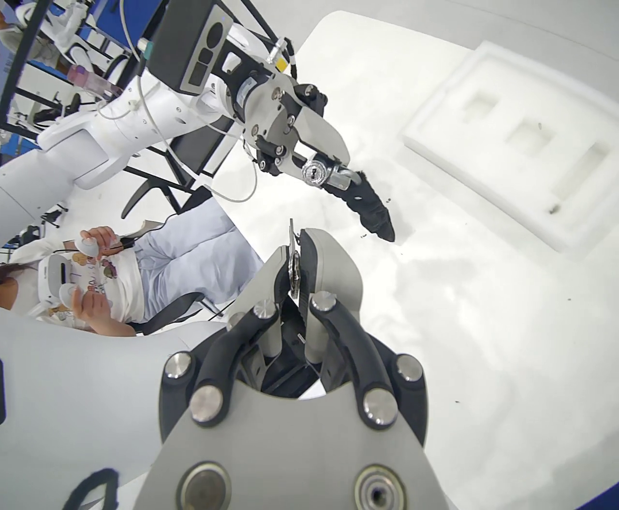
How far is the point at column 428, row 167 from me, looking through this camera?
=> Looks like 16.3 in.
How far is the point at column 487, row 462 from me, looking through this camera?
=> Looks like 12.3 in.
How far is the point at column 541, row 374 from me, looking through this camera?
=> Looks like 11.8 in.
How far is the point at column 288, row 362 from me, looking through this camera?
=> Looks like 33.4 in.
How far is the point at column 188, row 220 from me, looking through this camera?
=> Looks like 31.2 in.
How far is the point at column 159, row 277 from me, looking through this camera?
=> Looks like 30.7 in.
